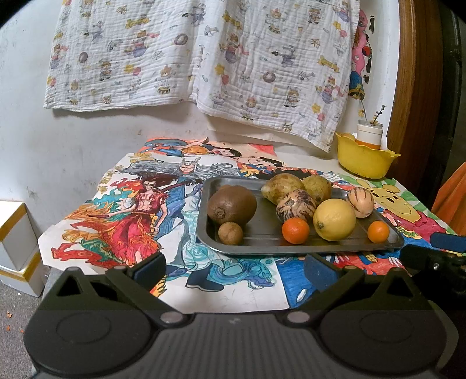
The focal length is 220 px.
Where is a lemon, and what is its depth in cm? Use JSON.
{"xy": [334, 219], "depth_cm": 23.8}
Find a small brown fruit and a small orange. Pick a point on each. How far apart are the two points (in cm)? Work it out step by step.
Small brown fruit: pixel (230, 233), depth ≈ 22.8 cm
Small orange: pixel (294, 231), depth ≈ 24.1 cm
Offset in the image plane ≈ 7.3 cm
Depth offset = 24.1 - 22.8 = 1.3 cm
Distance = sqrt(offset in the image plane^2 + depth offset^2) = sqrt(7.3^2 + 1.3^2) = 7.4 cm
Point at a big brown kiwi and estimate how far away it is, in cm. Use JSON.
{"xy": [231, 204], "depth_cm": 24.6}
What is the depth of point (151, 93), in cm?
49.5
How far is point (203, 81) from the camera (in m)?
0.473
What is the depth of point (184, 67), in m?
0.481
